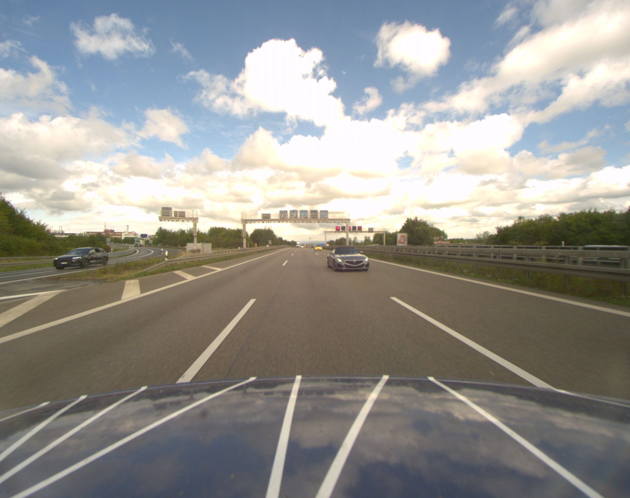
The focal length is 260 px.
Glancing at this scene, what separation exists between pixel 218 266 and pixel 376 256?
16.4 meters

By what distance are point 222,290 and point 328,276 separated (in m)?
5.44

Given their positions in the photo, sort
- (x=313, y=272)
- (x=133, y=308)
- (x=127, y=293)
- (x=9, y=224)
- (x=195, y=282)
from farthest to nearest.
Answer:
(x=9, y=224) > (x=313, y=272) > (x=195, y=282) > (x=127, y=293) > (x=133, y=308)

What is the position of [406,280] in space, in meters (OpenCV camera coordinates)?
(3.77, 1.33, 11.07)

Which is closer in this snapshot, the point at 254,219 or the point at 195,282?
the point at 195,282

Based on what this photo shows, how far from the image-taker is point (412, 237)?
77.6m

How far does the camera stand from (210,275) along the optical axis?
14.3 metres

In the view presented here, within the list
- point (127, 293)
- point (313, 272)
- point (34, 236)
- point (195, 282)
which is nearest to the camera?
point (127, 293)

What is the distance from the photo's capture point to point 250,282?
1132 centimetres

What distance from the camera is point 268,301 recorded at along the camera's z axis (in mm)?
7551

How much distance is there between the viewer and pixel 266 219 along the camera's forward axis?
47.4m

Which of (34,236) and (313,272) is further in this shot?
(34,236)

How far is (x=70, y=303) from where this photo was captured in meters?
7.82

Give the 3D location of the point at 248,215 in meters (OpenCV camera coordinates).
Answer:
(-12.48, -6.25, 47.13)

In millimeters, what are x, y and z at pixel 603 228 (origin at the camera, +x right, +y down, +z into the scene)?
(48532, -3529, 46827)

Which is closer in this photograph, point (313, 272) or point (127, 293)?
point (127, 293)

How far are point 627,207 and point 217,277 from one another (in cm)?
6683

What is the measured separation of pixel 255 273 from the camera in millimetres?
15133

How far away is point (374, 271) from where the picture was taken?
590 inches

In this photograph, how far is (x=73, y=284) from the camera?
11.5 meters

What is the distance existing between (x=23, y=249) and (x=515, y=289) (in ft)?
243

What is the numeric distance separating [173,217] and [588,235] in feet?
248

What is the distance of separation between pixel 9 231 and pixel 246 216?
1887 inches
